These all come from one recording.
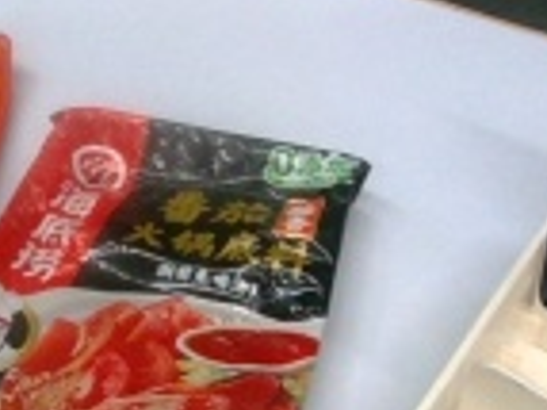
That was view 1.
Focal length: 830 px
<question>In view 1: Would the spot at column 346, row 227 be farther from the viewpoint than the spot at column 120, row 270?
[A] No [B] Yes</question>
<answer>B</answer>
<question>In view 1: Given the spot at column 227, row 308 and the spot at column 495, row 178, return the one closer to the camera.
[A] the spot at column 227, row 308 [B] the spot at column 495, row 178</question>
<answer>A</answer>
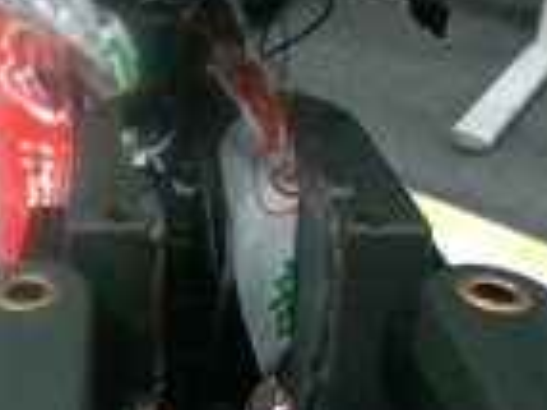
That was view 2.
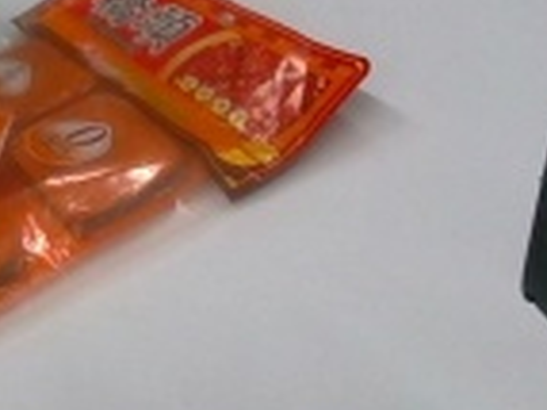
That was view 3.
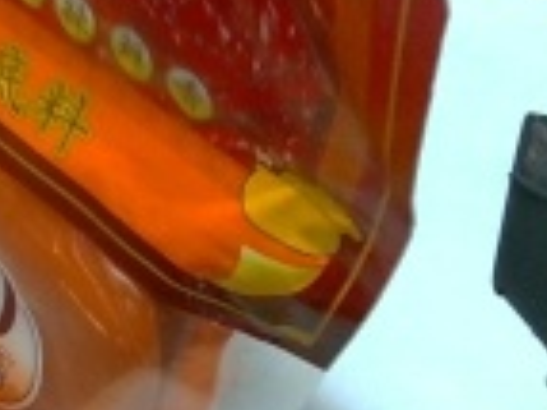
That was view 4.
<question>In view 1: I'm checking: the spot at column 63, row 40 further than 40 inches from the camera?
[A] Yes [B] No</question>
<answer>B</answer>
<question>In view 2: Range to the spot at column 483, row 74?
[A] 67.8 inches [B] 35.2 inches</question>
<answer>A</answer>
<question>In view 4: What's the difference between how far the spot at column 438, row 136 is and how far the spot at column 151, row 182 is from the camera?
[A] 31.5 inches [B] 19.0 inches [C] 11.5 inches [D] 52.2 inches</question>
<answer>C</answer>
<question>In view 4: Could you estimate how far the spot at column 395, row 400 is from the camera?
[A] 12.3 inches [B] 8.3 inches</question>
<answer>A</answer>
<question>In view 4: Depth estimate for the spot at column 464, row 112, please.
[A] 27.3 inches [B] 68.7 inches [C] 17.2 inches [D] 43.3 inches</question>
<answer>C</answer>
